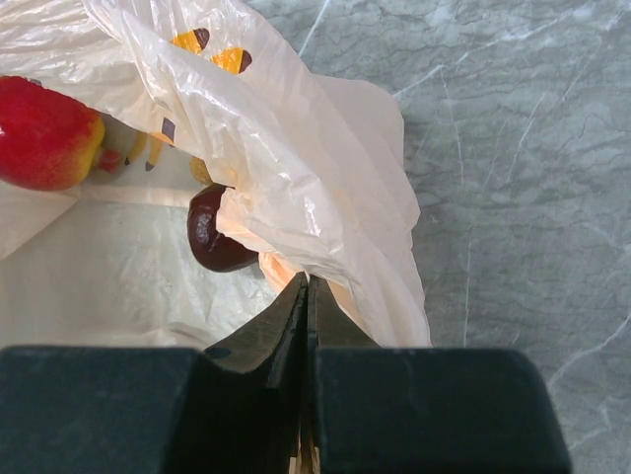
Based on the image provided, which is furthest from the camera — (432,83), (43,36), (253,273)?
(253,273)

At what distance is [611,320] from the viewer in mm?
191

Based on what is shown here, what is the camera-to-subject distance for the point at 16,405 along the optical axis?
0.102 feet

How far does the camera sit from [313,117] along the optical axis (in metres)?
0.14

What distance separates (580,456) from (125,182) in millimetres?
327

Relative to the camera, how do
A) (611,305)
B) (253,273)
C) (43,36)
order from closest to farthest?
(43,36), (611,305), (253,273)

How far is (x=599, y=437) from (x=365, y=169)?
18.1 cm

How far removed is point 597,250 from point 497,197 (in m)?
0.06

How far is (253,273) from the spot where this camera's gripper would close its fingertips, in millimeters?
109

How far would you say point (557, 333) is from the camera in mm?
198

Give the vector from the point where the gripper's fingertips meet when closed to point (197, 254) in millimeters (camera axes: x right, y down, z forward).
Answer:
(-66, -8, 69)

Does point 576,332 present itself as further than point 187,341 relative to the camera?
No

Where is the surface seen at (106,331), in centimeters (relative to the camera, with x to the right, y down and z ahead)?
(-16.3, 7.2, 28.9)

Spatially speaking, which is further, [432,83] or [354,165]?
[432,83]

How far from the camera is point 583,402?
194 mm

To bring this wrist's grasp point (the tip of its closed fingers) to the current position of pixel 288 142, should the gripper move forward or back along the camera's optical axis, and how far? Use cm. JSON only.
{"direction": "back", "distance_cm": 2.4}

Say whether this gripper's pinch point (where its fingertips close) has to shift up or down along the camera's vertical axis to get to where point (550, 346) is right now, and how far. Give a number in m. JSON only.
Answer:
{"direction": "down", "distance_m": 0.039}

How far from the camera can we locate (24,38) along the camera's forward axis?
0.461 feet

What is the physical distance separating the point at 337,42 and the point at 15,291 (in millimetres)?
325

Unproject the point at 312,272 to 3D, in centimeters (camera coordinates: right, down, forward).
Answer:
(-0.4, 1.3, 13.8)

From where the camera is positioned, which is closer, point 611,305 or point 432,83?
point 611,305

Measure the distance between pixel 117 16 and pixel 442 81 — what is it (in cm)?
16.4

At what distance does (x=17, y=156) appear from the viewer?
0.23m

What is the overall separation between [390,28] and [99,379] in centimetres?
24.4

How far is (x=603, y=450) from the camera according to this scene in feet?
0.63

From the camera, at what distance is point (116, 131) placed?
0.29m

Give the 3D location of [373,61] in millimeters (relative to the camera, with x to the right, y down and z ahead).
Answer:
(30, -103, 231)
